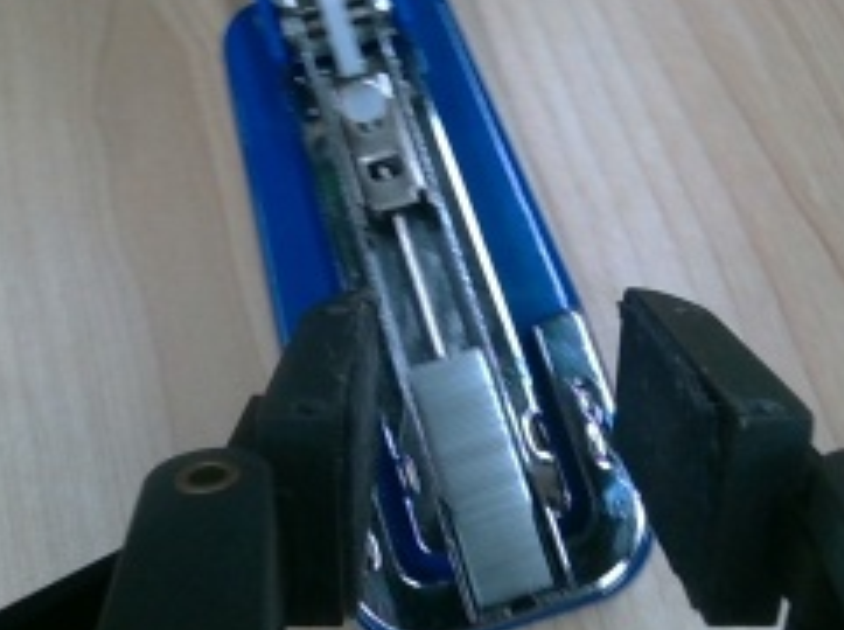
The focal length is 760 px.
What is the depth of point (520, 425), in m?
0.121
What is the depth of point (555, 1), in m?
0.169
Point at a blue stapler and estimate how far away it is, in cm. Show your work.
Position in the image: (397, 215)
Edge pixels: (271, 290), (537, 214)
Size in pixels = sqrt((537 - 271)**2 + (290 - 214)**2) = 277 px
True size ~ 5.2 cm
Depth = focal length * true size / size in pixels = 760 * 5.2 / 277 = 14.3 cm
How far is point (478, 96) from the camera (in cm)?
15.1
